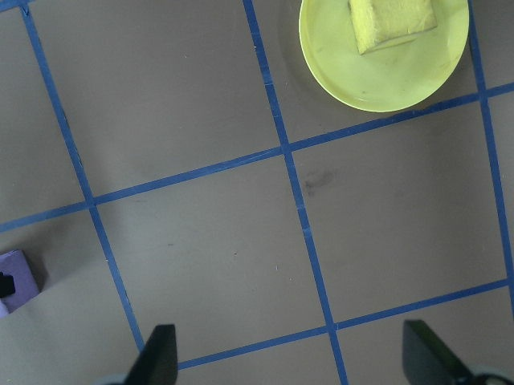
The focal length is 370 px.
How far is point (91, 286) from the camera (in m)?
0.467
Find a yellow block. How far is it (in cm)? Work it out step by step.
Position in the image: (393, 20)
Edge pixels: (354, 27), (433, 11)
Apparent size = sqrt((433 - 354)^2 + (27 - 11)^2) = 81 px
Physical size ≈ 8.0 cm
Depth = focal length * physical size / apparent size = 370 * 8.0 / 81 = 36.5 cm
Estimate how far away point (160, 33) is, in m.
0.417
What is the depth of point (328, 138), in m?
0.440
